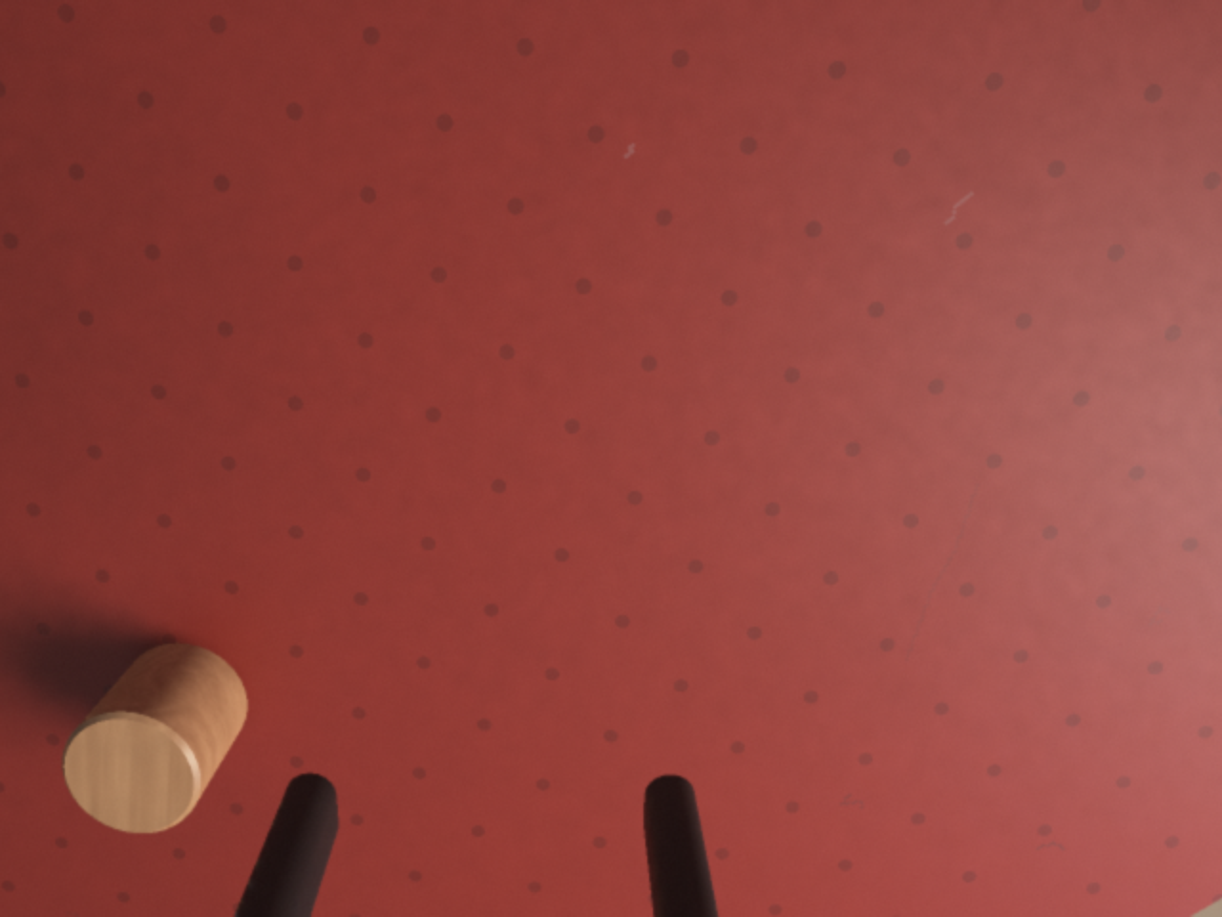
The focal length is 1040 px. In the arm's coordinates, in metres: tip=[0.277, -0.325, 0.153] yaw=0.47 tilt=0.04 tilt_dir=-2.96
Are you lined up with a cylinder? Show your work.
Cylinder: at (155, 738)
Where the gripper would land: (535, 535)
Error right in the picture ≈ -0.078 m
Error up in the picture ≈ -0.033 m
Picture right, in the arm's axes = (cos(yaw), sin(yaw)) = (cos(0.47), sin(0.47)) = (0.892, 0.453)
Picture up, in the arm's axes = (-sin(yaw), cos(yaw)) = (-0.453, 0.892)
Move = error right * picture right + error up * picture up = -0.078 * (0.892, 0.453) + (-0.033) * (-0.453, 0.892) = (-0.055, -0.065) m
Target = tip + move = (0.277, -0.325) + (-0.055, -0.065) = (0.222, -0.390) m
Length of the move = sqrt((-0.055)^2 + (-0.065)^2) = 0.085 m
Lined up (within 0.02 m)? 0.085 >= 0.02, so no
